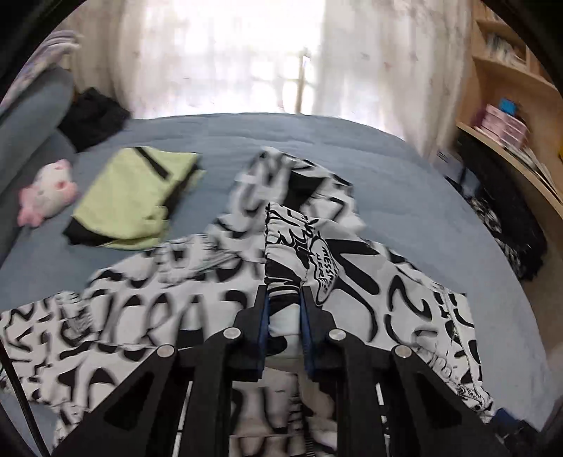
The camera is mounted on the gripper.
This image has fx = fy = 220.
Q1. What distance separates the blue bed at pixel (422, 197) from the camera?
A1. 51.1 cm.

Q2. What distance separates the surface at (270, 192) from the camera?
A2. 39.3 cm.

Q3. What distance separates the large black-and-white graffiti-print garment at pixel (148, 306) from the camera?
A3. 22.6 cm.

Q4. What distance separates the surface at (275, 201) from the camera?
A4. 38.4 cm.

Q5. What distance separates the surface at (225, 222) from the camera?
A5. 32.8 cm.

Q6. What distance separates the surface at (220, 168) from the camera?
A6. 48.2 cm.

